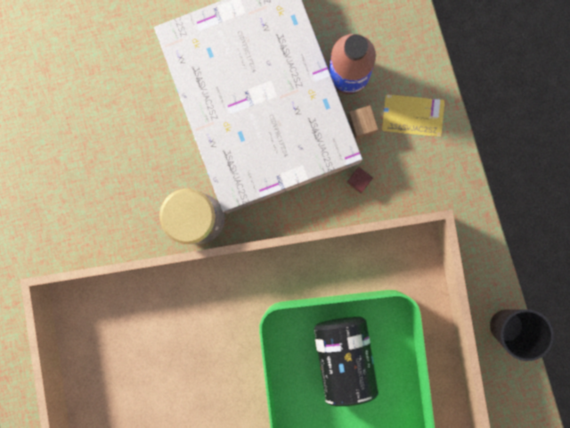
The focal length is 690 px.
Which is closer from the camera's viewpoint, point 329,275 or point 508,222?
point 329,275

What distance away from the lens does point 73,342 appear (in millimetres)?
1013

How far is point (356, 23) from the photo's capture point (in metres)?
1.017

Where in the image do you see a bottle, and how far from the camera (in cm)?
[352, 63], 88.5 cm

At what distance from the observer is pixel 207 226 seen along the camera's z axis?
90.4cm

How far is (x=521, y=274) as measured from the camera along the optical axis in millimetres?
1925

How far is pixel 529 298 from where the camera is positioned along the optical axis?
1.922 metres

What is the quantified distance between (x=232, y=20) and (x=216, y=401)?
0.548 m

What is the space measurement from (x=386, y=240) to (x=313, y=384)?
9.21 inches

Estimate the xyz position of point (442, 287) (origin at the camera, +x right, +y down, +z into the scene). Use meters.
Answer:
(0.227, 0.106, 0.995)

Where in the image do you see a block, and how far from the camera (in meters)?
(362, 122), 0.973 meters

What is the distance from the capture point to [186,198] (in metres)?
0.907

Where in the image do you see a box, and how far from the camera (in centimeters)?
(257, 98), 96.3 centimeters

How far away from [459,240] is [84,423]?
611 millimetres

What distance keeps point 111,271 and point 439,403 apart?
50.1 centimetres

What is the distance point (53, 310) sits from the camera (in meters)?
1.016

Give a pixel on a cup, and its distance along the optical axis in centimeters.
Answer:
[523, 333], 97.8 centimeters

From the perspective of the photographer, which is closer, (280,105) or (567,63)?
(280,105)

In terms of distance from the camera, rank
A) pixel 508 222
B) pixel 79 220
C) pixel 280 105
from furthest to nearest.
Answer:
pixel 508 222 → pixel 79 220 → pixel 280 105

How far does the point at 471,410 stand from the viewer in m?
0.966

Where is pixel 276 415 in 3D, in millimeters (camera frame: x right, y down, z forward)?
(-12, 291, 995)
